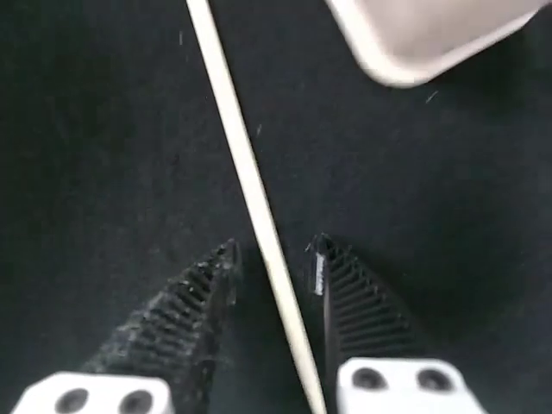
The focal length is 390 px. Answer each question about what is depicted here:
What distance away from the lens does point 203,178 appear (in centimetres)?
13.2

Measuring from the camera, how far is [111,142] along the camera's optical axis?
0.128 metres

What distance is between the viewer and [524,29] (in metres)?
0.139

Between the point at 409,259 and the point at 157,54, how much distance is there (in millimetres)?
111

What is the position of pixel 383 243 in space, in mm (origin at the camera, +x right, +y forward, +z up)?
(40, 139, -15)

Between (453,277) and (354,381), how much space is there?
83 millimetres

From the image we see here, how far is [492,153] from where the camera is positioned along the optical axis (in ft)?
0.462

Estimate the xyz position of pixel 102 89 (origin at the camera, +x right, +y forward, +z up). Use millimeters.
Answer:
(-54, 127, 36)

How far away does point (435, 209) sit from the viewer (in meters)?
0.140

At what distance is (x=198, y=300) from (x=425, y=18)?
0.095 m

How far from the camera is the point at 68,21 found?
12.5 centimetres

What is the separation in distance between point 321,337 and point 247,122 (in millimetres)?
80

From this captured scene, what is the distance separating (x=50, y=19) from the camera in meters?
0.124

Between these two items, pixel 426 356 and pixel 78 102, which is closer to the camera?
pixel 426 356

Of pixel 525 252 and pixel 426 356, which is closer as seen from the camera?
pixel 426 356

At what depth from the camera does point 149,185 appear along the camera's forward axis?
130mm

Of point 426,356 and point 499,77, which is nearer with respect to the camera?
point 426,356

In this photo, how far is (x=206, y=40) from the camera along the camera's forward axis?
0.129 meters

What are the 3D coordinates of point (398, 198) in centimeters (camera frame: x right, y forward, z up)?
(4.5, 13.9, 0.1)

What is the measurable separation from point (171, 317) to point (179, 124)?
6.4cm
